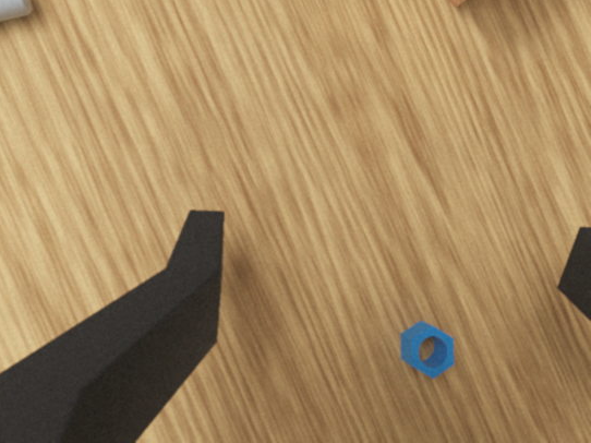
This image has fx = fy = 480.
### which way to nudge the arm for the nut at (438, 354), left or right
Right

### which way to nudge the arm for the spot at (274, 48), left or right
Left

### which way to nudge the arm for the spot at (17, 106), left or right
Left

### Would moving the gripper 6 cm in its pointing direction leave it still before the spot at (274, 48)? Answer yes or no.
No

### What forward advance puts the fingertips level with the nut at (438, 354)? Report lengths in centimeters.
Approx. 0.9 cm

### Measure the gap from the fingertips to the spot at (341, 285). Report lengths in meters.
Approx. 0.029 m

